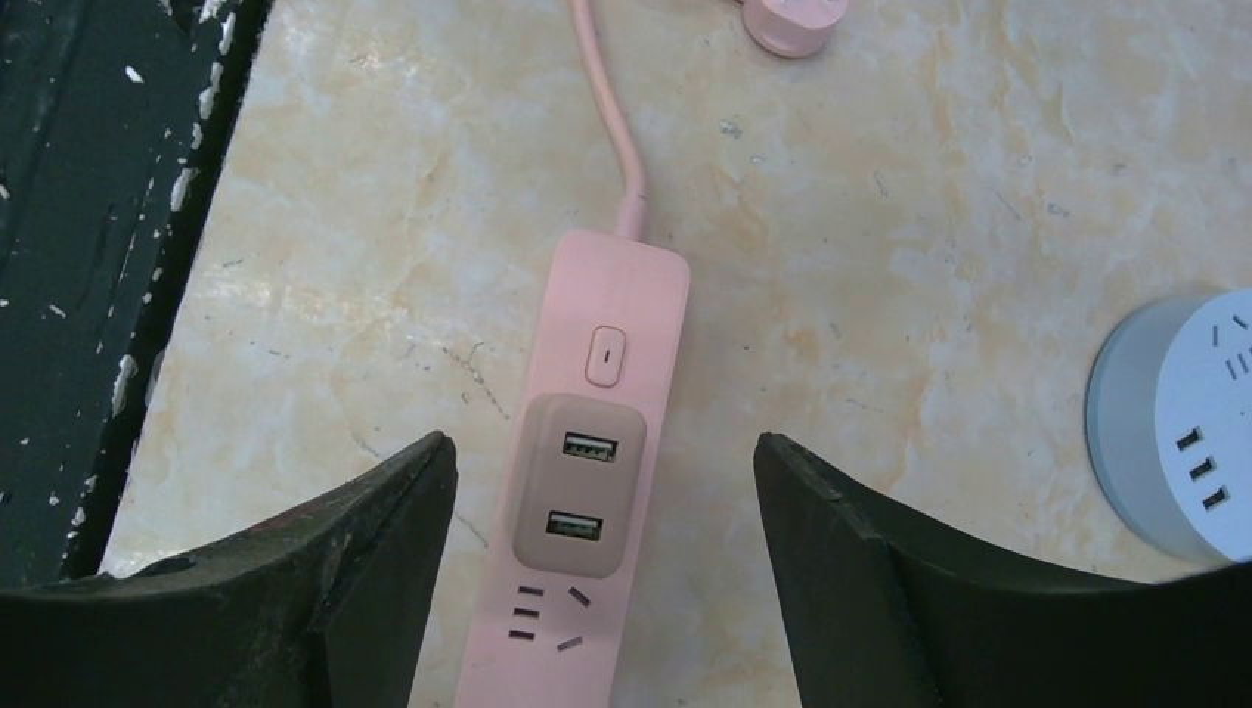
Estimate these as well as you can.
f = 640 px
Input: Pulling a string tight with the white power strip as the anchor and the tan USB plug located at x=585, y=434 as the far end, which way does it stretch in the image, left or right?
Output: left
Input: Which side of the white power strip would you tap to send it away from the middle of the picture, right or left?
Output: left
